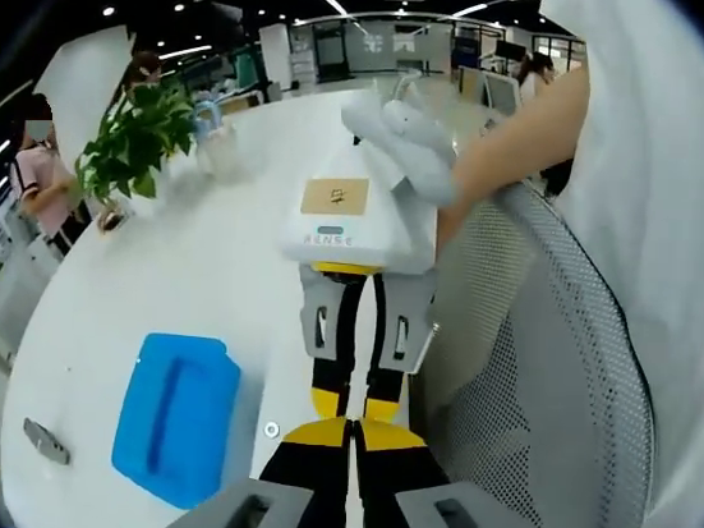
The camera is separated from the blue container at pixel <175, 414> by 21.9 cm.
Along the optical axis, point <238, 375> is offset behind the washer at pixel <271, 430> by 3.6 cm.
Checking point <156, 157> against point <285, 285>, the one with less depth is point <285, 285>.
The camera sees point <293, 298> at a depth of 32.3 cm.
